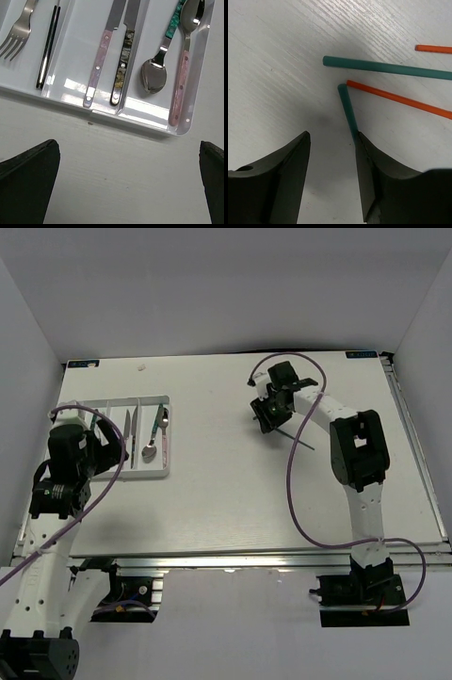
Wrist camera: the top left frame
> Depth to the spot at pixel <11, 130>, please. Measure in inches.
~13.4in.
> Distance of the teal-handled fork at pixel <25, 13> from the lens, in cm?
~35.4cm.
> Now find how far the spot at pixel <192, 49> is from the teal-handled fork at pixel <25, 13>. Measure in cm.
~24.8cm.
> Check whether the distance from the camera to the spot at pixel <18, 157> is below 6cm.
No.
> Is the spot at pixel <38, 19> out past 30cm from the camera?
Yes.
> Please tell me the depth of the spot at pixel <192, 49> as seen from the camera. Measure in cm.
~39.0cm.
